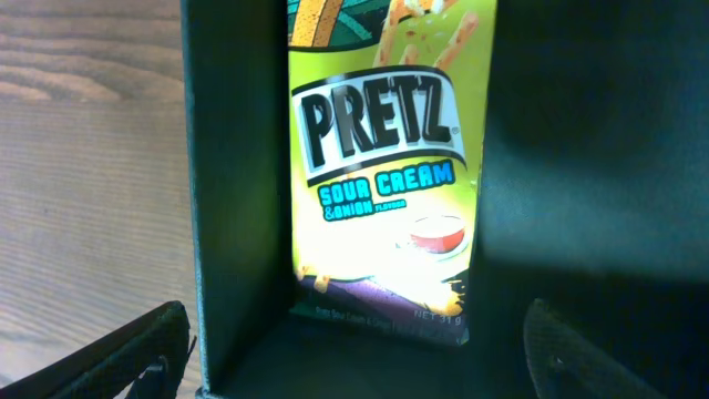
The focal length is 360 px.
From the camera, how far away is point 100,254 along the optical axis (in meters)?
0.239

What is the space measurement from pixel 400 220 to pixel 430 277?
0.025m

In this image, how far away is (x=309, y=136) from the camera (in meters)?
0.142

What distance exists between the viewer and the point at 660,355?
0.144 meters

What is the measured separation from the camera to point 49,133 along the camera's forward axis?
0.771ft

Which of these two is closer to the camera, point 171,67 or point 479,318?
point 479,318

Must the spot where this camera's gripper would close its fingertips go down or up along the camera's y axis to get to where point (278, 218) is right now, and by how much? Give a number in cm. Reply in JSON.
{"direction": "up", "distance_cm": 2.6}

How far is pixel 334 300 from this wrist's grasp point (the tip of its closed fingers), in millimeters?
57

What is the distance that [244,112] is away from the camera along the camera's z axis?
0.122m

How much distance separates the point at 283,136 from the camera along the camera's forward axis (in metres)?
0.147

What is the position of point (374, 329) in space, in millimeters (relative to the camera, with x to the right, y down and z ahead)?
(10, 54, 148)

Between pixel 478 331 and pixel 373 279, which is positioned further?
pixel 478 331

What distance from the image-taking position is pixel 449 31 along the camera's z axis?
121mm

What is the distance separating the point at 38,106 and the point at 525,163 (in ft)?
0.965

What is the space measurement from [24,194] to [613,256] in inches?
14.02

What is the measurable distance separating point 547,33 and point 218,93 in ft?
0.407

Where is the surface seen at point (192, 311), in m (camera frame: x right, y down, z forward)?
(-0.099, 0.071, 0.222)

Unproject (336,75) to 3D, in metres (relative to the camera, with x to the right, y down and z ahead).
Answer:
(-0.006, -0.046, 0.135)

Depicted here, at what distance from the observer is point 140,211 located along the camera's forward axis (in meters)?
0.221

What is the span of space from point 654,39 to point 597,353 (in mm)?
122

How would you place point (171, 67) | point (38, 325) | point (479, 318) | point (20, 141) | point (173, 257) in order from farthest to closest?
1. point (38, 325)
2. point (20, 141)
3. point (173, 257)
4. point (171, 67)
5. point (479, 318)

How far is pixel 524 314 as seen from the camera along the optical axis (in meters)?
0.158

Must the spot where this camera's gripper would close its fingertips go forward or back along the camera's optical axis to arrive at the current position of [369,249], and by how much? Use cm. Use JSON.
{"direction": "forward", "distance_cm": 4.5}

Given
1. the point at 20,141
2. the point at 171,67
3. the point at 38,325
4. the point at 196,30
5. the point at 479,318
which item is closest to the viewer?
the point at 196,30

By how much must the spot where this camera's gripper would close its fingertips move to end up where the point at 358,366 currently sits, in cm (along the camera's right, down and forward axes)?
(0.3, 2.7, 3.8)

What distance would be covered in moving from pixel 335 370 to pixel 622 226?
125 millimetres

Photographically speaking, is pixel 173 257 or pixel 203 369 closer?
pixel 203 369
